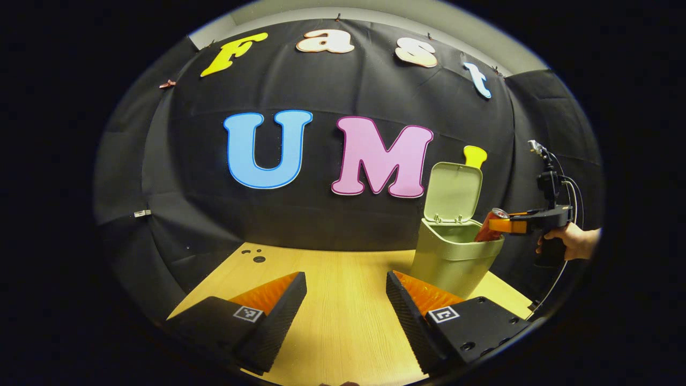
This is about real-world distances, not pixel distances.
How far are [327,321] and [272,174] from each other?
0.555 m

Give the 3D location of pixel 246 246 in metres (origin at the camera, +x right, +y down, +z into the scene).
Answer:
(-0.464, 0.260, 0.703)

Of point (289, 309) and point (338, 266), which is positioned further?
point (338, 266)

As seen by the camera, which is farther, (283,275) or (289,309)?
(283,275)

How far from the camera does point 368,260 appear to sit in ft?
2.171

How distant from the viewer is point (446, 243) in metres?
0.294

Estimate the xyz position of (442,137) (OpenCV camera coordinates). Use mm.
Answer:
(398, -279, 565)

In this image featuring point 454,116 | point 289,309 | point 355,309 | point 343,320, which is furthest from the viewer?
point 454,116

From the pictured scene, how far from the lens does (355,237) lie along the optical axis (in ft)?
2.271

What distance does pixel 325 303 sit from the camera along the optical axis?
41.2 cm

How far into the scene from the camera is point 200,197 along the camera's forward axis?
0.557 metres

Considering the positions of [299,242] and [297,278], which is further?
[299,242]

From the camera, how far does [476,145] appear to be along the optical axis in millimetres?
580

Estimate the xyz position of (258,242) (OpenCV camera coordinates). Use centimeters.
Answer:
(-38.1, 22.4, 68.3)

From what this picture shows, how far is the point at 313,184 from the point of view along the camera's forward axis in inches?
23.46

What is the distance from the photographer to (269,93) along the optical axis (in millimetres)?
461

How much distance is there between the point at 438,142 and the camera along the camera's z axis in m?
0.571

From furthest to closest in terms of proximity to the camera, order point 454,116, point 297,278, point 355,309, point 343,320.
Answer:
point 454,116 > point 355,309 > point 343,320 > point 297,278

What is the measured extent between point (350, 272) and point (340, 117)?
0.625 m

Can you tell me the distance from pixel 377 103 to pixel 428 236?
0.516 meters

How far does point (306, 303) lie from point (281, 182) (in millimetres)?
462

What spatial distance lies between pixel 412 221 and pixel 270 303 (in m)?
0.686

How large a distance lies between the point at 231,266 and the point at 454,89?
1.269 m
